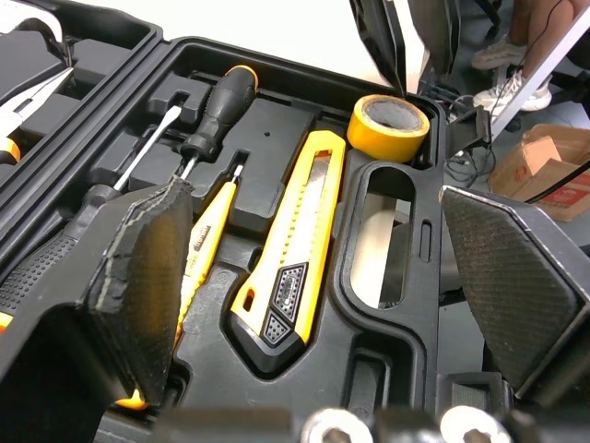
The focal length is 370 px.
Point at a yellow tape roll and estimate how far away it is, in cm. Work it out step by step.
Position in the image: (388, 128)
Opposite edges: (354, 111), (420, 144)
Size in the image = √((420 - 354)² + (144 - 111)²) = 74 px
True size ≈ 4.3 cm
Depth = focal length · true size / size in the image = 370 · 4.3 / 74 = 21.5 cm
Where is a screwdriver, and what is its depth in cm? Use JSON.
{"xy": [206, 234], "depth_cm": 17.3}
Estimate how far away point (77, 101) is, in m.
0.22
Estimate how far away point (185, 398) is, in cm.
13.1
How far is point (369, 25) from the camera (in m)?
0.21
